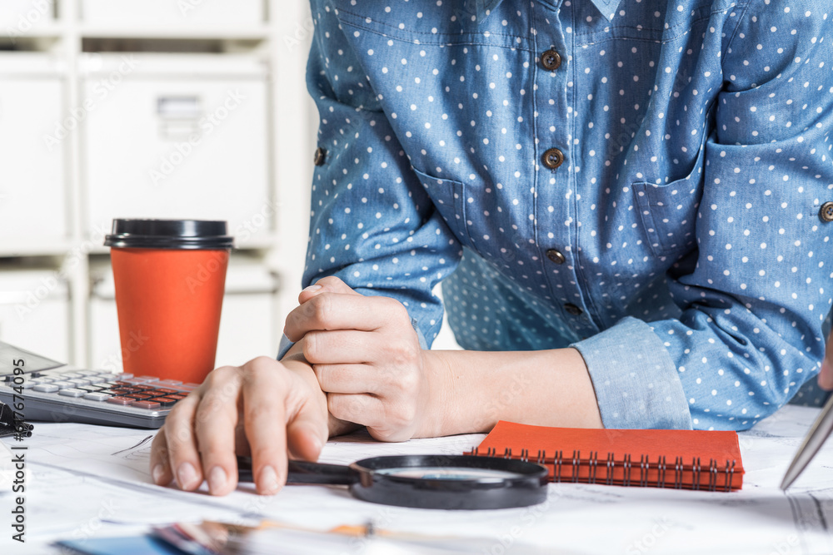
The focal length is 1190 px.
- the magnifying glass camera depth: 54.0 cm.
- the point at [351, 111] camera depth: 86.1 cm.
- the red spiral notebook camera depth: 59.9 cm.
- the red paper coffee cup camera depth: 83.1 cm.
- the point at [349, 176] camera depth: 84.8 cm.
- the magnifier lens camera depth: 56.9 cm.
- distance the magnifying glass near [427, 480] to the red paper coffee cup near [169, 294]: 35.1 cm.
